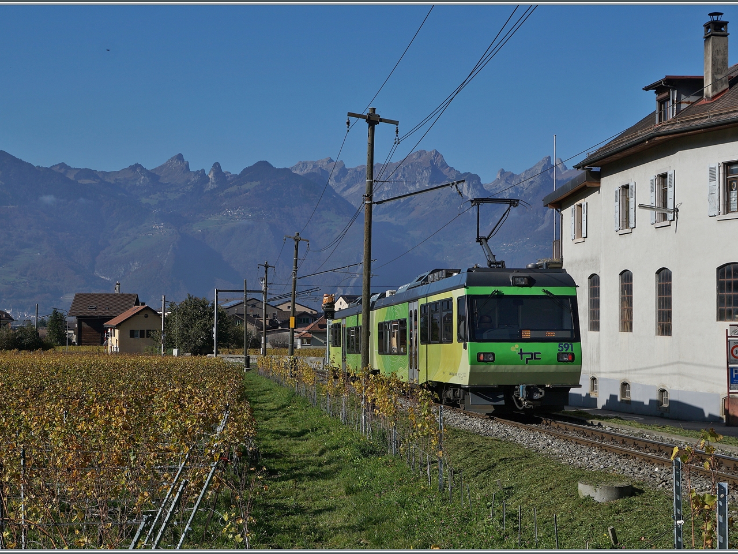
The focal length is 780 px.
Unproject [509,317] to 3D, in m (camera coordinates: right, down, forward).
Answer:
(3.06, 0.87, 16.95)

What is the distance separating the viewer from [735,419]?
65.4 feet

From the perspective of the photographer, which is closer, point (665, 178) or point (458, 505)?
point (458, 505)

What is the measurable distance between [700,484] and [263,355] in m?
47.8

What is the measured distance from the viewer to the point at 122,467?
820cm

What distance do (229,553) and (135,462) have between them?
2705 millimetres

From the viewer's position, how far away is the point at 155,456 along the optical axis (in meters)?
9.22

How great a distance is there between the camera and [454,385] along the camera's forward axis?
18.7m

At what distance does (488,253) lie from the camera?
20.2m

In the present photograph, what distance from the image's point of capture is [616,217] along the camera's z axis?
2643 centimetres

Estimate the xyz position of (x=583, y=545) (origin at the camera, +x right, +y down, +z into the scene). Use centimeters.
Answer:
(207, 259, 755)

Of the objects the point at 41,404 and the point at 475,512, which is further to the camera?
the point at 41,404

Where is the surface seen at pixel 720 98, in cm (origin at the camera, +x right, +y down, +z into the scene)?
(1045, -530, 2320)

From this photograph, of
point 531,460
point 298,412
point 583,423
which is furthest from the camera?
point 298,412

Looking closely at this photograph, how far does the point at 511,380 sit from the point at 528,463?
17.7 ft

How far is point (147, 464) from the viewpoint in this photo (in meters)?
8.74

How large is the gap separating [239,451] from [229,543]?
4875mm

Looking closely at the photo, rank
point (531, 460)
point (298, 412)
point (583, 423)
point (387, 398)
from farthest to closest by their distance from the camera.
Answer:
1. point (298, 412)
2. point (583, 423)
3. point (387, 398)
4. point (531, 460)

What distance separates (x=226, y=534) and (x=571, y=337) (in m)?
11.0

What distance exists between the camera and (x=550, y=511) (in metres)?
8.73

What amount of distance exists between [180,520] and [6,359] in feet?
129

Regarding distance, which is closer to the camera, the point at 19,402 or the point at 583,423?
the point at 19,402

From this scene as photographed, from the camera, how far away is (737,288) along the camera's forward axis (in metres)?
20.8
